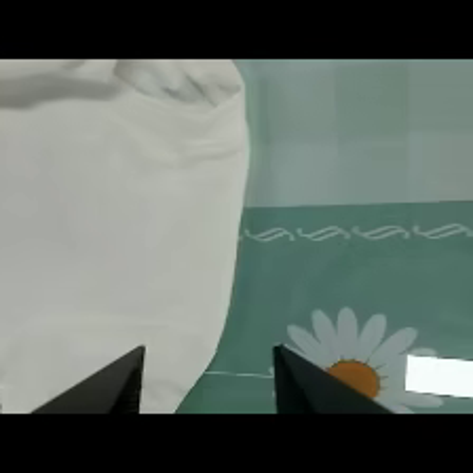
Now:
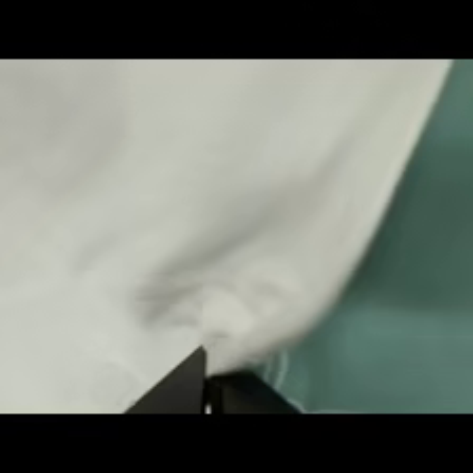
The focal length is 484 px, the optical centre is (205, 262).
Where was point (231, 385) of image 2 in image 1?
on the gripper
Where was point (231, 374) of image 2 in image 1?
on the gripper
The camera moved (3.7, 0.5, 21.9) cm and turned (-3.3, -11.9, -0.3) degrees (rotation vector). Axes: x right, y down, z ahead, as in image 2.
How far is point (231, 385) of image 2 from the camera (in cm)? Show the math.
In image 1: it moves with the camera, so can't triangulate
Depth by eye ≈ 15.3 cm
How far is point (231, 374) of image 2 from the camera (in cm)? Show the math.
In image 1: it moves with the camera, so can't triangulate
Depth by eye ≈ 16.1 cm
